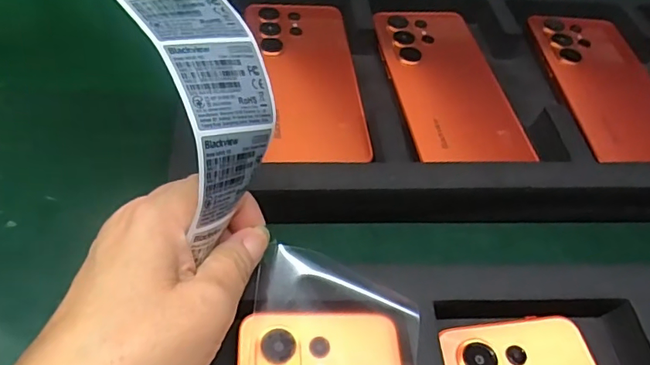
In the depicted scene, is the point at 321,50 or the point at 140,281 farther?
the point at 321,50

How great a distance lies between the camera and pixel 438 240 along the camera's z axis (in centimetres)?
30.4

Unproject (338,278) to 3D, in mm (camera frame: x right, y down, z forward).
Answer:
(6, 43, 222)

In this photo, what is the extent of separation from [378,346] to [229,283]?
0.302 ft

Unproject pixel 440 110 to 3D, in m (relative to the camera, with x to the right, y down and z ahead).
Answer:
(0.077, -0.048, 0.338)

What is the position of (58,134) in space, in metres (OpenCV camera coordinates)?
(-0.174, -0.032, 0.315)

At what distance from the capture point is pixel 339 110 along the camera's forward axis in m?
0.33

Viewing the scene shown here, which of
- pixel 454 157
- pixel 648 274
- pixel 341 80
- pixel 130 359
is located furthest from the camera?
pixel 341 80

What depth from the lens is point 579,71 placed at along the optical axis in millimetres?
383

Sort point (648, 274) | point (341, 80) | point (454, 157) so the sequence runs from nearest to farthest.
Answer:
point (648, 274), point (454, 157), point (341, 80)

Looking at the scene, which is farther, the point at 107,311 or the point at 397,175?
the point at 397,175

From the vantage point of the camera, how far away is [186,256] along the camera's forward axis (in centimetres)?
17.8

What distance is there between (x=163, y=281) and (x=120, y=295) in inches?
0.56

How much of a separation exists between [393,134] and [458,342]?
0.14m

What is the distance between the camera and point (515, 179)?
28.9 centimetres

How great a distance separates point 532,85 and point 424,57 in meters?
0.09

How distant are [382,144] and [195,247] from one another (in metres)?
0.16

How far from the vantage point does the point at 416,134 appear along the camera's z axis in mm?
322

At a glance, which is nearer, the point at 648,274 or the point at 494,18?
the point at 648,274

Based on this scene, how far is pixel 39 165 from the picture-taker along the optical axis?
0.30 m

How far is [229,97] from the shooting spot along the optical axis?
183 millimetres

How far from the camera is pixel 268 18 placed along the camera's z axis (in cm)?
38.4

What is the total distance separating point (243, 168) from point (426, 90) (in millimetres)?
196
